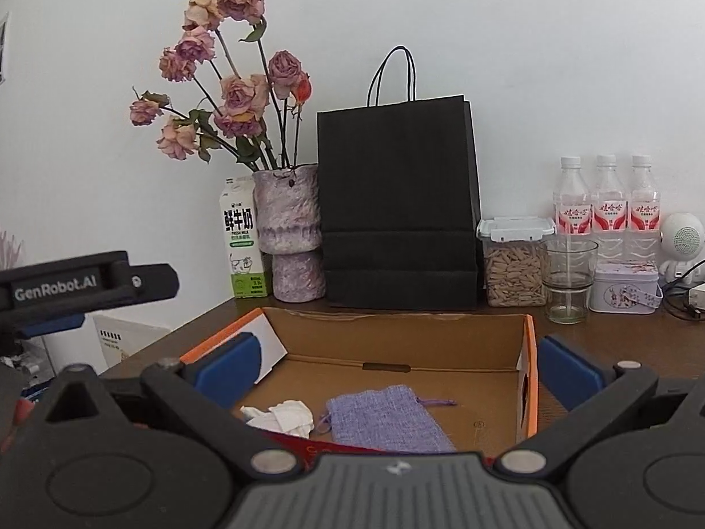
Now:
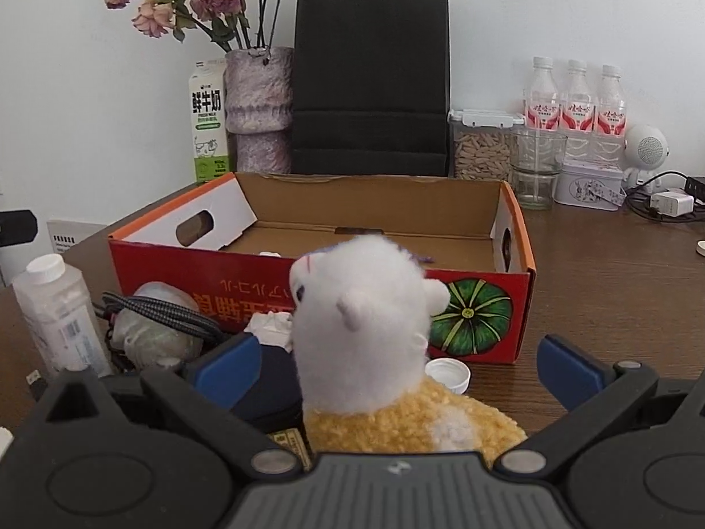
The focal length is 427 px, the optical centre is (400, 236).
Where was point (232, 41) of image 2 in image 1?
[258, 161]
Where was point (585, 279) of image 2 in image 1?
hidden
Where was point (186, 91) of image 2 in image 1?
[217, 209]
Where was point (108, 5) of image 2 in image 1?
[134, 123]
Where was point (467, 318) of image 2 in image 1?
hidden
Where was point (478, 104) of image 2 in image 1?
[508, 211]
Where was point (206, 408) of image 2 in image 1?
on the gripper
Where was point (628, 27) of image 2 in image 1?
[655, 109]
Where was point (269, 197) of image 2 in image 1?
[297, 332]
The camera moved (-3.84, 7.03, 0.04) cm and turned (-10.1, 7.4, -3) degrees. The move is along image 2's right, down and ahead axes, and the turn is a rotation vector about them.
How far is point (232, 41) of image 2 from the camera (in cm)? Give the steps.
Match in image 1: (258, 161)
Lens distortion: too large to triangulate
Depth by eye ≈ 66.3 cm
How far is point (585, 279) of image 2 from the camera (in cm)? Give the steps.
Match in image 1: hidden, so can't triangulate
Depth by eye ≈ 39.2 cm
